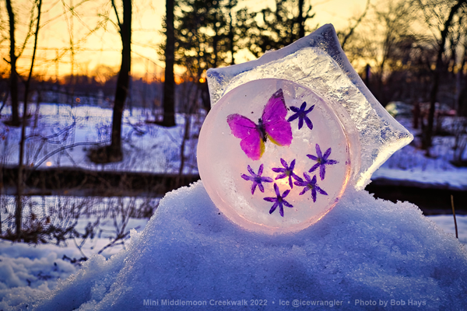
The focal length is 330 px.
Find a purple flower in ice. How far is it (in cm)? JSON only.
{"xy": [321, 161], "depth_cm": 45.4}
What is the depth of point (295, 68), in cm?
50.3
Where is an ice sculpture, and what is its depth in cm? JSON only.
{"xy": [291, 135], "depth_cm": 45.8}
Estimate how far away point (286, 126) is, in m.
0.456
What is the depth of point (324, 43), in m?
0.504
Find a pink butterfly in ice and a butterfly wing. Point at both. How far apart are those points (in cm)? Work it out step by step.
Pink butterfly in ice: at (263, 127), depth ≈ 46.4 cm
Butterfly wing: at (277, 120), depth ≈ 46.0 cm
Offset in the image plane ≈ 2.2 cm
Depth offset = 46.4 - 46.0 = 0.4 cm
Total distance = √(offset in the image plane² + depth offset²) = √(2.2² + 0.4²) = 2.2 cm
